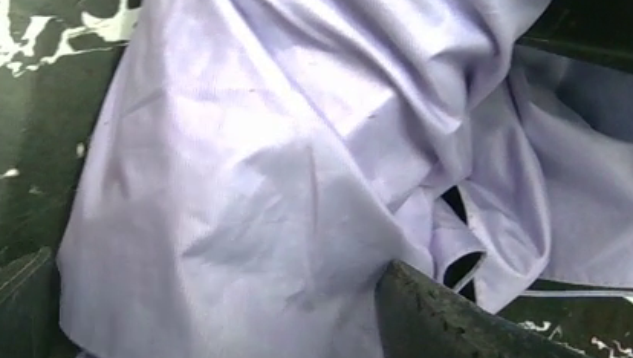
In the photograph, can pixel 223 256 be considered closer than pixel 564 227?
Yes

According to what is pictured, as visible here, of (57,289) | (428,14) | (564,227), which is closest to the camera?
(428,14)

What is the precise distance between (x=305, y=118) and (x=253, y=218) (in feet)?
0.067

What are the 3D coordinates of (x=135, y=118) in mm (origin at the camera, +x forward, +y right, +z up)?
(124, -35, 12)

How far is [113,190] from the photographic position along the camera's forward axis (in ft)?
0.413

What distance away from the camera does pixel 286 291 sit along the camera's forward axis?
130 mm

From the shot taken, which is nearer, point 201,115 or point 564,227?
point 201,115

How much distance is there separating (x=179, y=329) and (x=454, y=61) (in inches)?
2.76

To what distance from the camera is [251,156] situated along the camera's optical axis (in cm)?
11.8

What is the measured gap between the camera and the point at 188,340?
12.1 centimetres

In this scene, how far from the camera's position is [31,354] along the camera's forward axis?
0.406 ft

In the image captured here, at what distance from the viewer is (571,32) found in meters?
0.153

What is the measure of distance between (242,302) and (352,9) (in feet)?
0.188

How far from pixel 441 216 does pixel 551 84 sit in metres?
0.057

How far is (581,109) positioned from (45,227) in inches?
5.65

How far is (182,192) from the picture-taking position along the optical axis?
11.8 centimetres

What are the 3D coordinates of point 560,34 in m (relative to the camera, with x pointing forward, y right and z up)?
(0.153, 0.052, 0.032)

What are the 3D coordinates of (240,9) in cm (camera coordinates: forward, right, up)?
(12.2, -1.4, 3.1)

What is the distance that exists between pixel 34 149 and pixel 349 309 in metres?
0.085

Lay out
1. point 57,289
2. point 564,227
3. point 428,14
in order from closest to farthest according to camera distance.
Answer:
point 428,14
point 57,289
point 564,227

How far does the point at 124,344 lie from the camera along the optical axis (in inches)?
4.93

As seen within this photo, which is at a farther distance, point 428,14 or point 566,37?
point 566,37

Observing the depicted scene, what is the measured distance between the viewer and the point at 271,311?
12.9 centimetres
